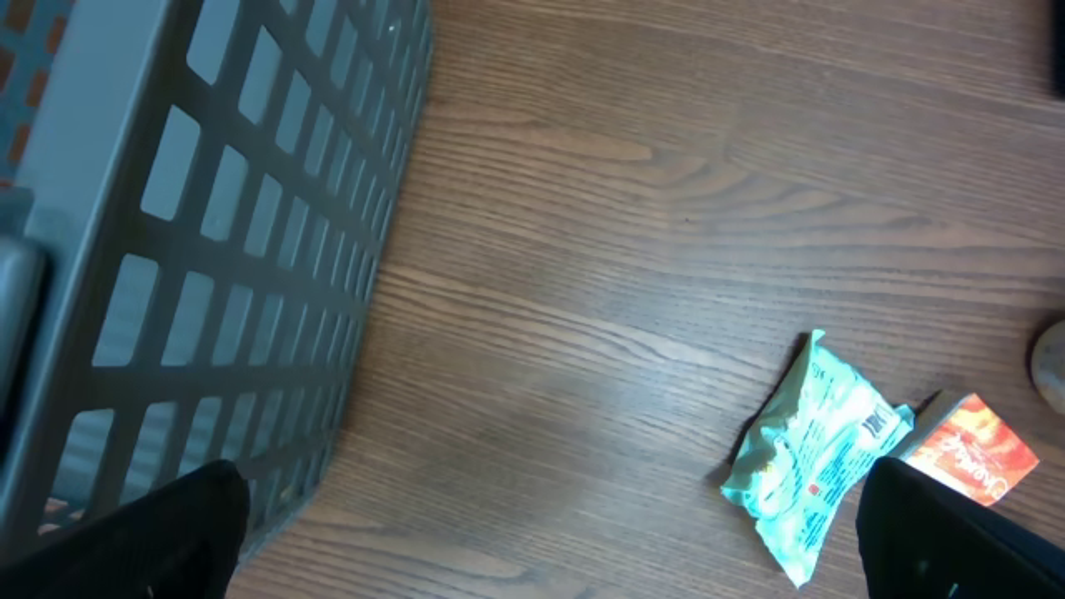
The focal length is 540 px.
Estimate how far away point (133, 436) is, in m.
0.133
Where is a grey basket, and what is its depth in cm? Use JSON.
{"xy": [212, 167], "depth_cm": 13.9}
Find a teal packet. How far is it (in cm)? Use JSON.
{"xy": [826, 426], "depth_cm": 31.0}
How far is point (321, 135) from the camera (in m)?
0.209
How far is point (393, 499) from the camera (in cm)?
34.5
